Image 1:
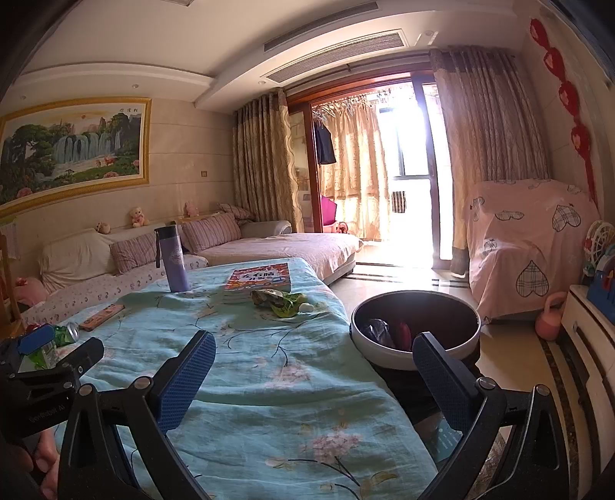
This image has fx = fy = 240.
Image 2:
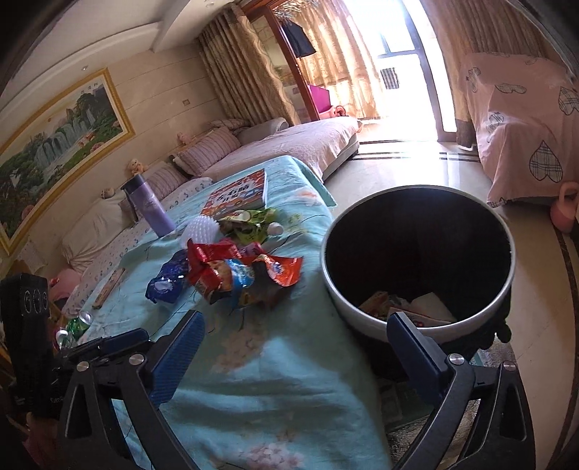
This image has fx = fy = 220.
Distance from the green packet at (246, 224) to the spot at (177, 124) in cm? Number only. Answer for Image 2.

270.2

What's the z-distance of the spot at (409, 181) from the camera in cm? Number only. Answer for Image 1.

327.2

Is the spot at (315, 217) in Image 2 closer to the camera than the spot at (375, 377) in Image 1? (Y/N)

N

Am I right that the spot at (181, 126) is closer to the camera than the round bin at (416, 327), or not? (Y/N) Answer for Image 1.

N

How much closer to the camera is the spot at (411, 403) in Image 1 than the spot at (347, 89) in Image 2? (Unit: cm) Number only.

257.5

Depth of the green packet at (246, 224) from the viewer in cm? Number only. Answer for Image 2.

35.4

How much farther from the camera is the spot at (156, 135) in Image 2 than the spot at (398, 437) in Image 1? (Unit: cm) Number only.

185.0

